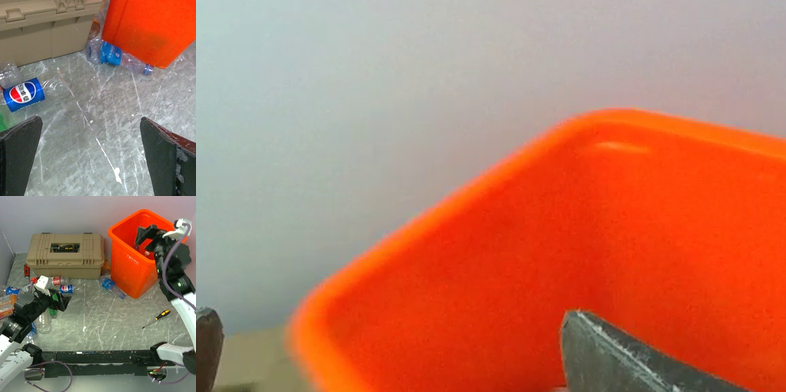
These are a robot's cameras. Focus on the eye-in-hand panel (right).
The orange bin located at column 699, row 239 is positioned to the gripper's right.
